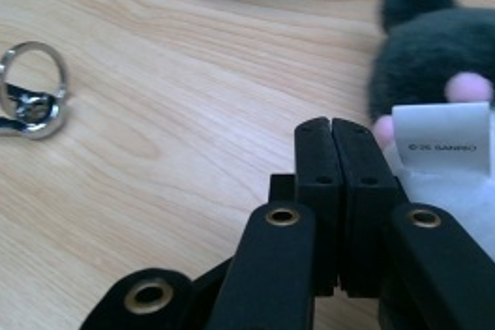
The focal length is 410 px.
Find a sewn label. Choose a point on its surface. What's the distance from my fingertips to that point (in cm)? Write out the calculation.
Where the fingertips would meet: at (327, 162), depth ~ 11.2 cm
Sewn label: at (441, 130), depth ~ 8.9 cm
Forward = object depth - fingertip depth = 8.9 - 11.2 = -2.3 cm
Right of the fingertips ~ 2.3 cm
Down from the fingertips ~ -0.8 cm
Straight-line distance = sqrt(forward**2 + right**2 + down**2) = sqrt((-2.3)**2 + 2.3**2 + (-0.8)**2) = 3.3 cm
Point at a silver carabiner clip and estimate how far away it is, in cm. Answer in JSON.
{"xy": [32, 120], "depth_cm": 15.0}
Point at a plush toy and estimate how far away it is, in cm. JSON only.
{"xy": [464, 55], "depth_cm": 12.4}
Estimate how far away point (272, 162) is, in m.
0.147
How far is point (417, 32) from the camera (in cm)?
12.0
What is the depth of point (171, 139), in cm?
15.3
